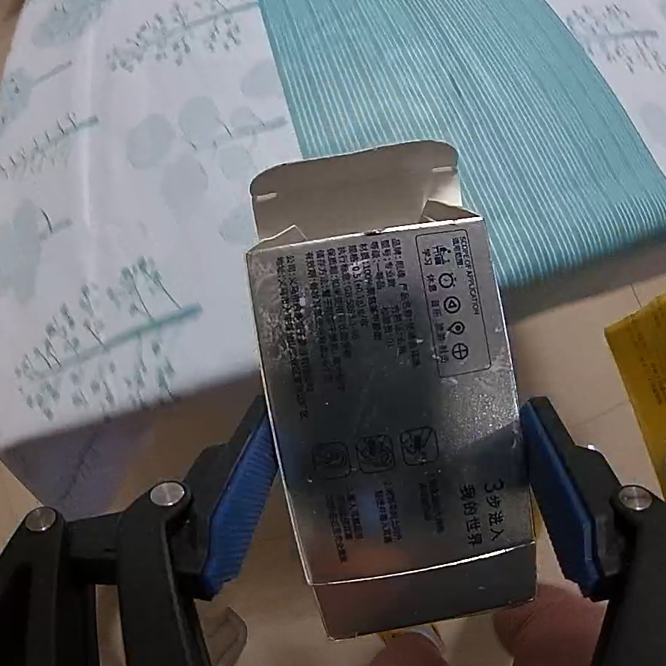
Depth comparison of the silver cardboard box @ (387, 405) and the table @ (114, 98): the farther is the table.
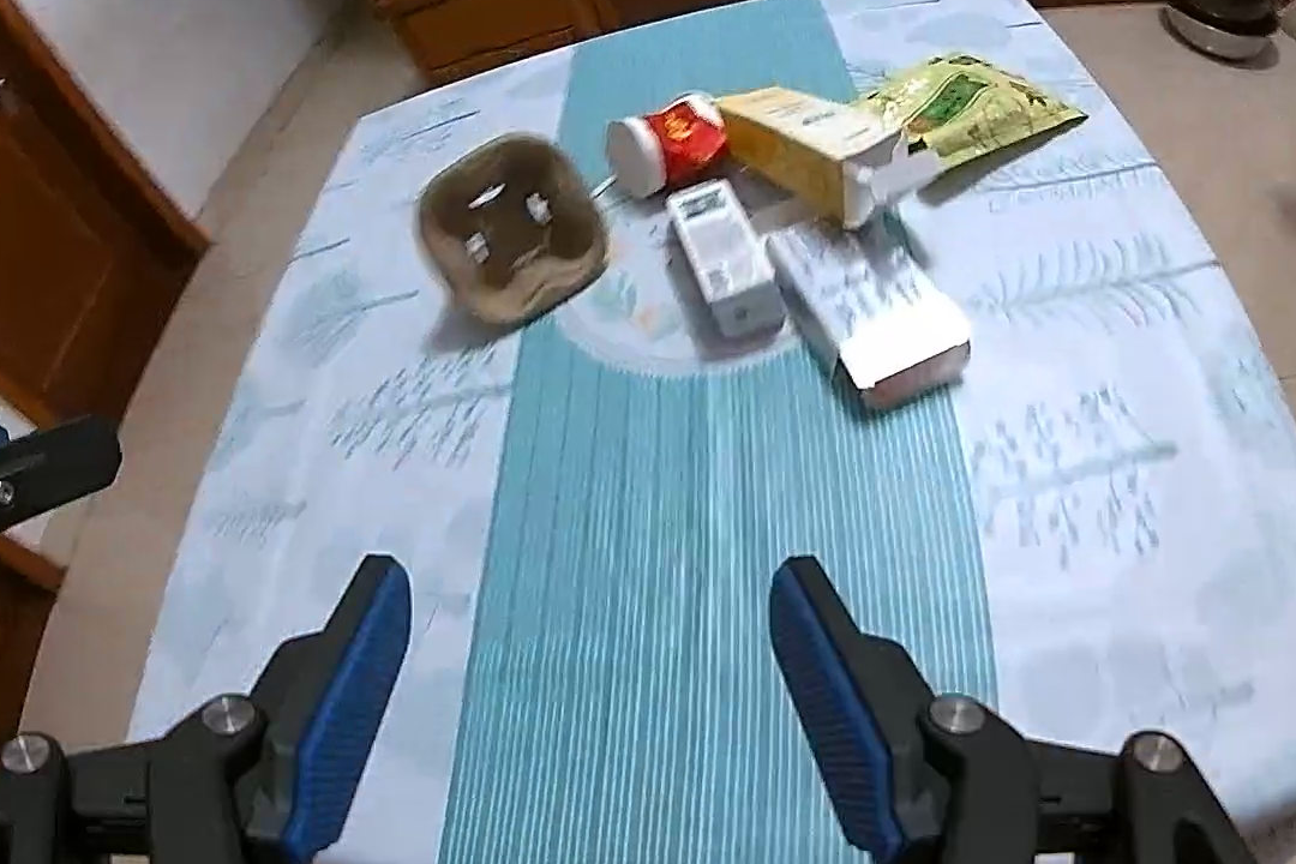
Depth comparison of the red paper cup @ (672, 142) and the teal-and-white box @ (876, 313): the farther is the red paper cup.
